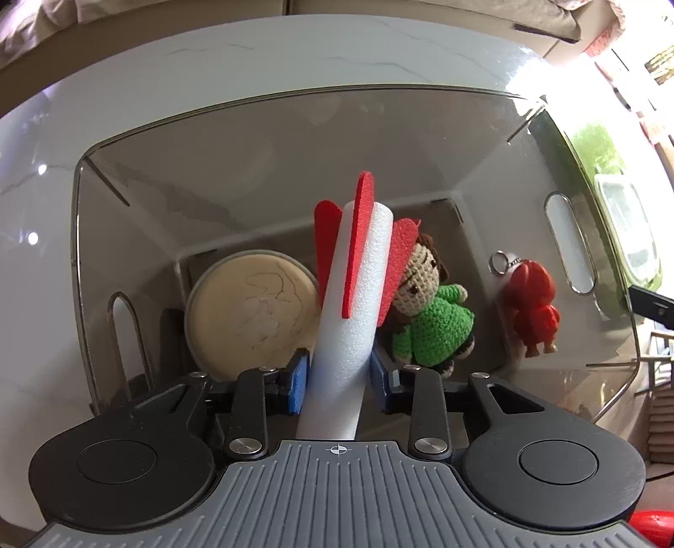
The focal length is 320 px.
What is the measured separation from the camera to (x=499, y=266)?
11.40 inches

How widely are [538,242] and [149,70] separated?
0.517 meters

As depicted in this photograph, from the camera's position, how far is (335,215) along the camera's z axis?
6.21 inches

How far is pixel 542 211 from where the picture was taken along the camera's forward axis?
0.327 m

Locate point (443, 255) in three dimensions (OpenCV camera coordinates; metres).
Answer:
(0.097, -0.023, 0.283)

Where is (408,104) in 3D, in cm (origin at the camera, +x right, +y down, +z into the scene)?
(3.8, -9.6, 15.2)

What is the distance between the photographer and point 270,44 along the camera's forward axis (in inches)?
12.32

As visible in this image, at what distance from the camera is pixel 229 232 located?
24.0 cm

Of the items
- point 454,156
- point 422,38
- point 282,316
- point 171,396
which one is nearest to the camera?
point 171,396

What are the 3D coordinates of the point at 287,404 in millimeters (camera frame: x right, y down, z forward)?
(-17, 42, 99)

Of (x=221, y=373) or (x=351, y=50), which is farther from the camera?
(x=351, y=50)

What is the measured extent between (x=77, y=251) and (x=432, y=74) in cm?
43.5

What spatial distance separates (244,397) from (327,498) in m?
0.043

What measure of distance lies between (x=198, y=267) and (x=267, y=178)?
10.0 centimetres

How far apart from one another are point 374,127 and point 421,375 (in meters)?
0.139

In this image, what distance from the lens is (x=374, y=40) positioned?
34.7 centimetres

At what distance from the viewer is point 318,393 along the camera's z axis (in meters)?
0.122

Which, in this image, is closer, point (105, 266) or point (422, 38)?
point (105, 266)

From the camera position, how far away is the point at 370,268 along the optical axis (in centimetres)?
13.9

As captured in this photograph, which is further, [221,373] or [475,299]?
[475,299]

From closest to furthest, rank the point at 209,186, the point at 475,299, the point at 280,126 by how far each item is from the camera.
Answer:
the point at 280,126, the point at 209,186, the point at 475,299

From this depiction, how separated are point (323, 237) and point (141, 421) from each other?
0.392 ft

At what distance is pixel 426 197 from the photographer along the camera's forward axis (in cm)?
29.0
